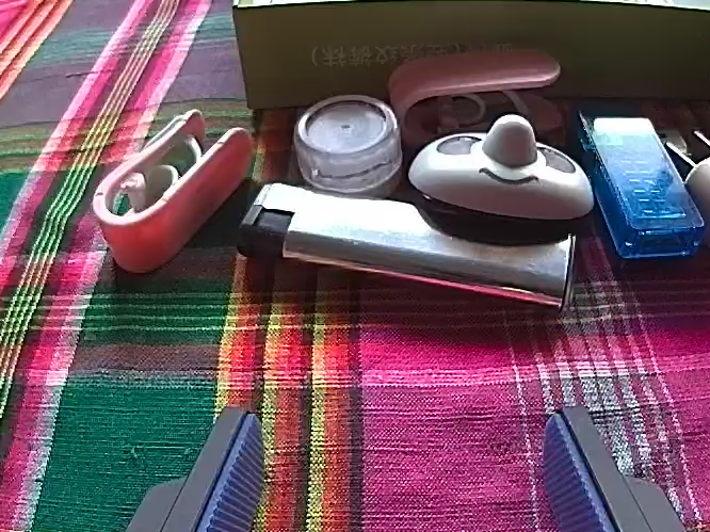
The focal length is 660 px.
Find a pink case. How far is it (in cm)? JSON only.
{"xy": [173, 193], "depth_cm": 15.1}
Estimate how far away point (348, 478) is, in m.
0.121
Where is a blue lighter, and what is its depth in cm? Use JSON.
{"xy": [642, 188], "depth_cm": 15.5}
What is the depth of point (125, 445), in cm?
12.4
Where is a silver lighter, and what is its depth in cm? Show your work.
Position in the image: (413, 246)
Endpoints: (245, 213), (573, 270)
Span in pixels = sqrt((573 - 245)^2 + (270 - 213)^2) = 333 px
Actual span: about 7.8 cm
Distance from the camera = focal length * actual span / span in pixels = 660 * 7.8 / 333 = 15.5 cm
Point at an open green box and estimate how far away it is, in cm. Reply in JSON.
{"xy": [544, 36], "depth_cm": 18.4}
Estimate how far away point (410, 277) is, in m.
0.147
